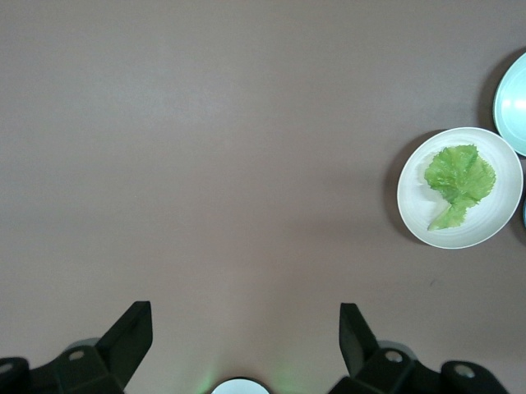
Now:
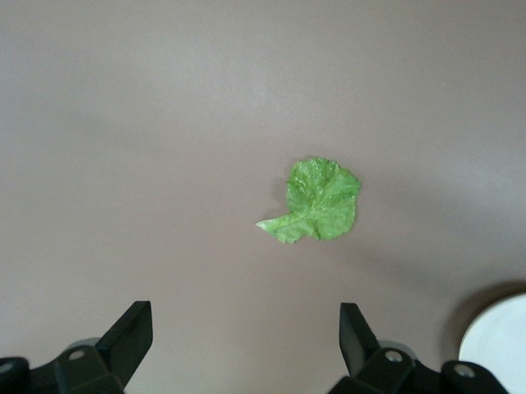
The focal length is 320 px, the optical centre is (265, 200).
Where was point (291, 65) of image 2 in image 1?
[181, 20]
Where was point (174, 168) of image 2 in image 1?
[116, 141]
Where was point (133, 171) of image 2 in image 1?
[81, 157]
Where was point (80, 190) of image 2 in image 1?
[39, 191]
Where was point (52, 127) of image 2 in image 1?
out of view
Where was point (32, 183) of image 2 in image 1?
out of view
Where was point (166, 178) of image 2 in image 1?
[112, 152]
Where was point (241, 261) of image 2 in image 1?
[200, 201]
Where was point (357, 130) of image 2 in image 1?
[252, 55]
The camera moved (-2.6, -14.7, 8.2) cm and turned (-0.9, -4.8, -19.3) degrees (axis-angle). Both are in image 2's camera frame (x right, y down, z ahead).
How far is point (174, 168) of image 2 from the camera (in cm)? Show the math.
In image 1: (116, 141)
Lens distortion: small
Without the rotation = (116, 141) rotated by (0.9, 4.8, 19.3) degrees = (174, 97)
Disparity in y = 97 - 168 = -71 px
Pixels from centre = 97 - 200 = -103 px
Depth = (focal length * move down - pixels from centre * move ahead) / disparity = (320 * (-14.7) - (-103) * 8.2) / (-71) = (-4704 - (-844.6)) / (-71) = -3859.4 / (-71) = 54.4 cm
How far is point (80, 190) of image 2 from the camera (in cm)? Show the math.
In image 1: (39, 191)
Lens distortion: small
Without the rotation = (39, 191) rotated by (0.9, 4.8, 19.3) degrees = (92, 120)
Disparity in y = 120 - 190 = -70 px
Pixels from centre = 120 - 200 = -80 px
Depth = (focal length * move down - pixels from centre * move ahead) / disparity = (320 * (-14.7) - (-80) * 8.2) / (-70) = (-4704 - (-656)) / (-70) = -4048 / (-70) = 57.8 cm
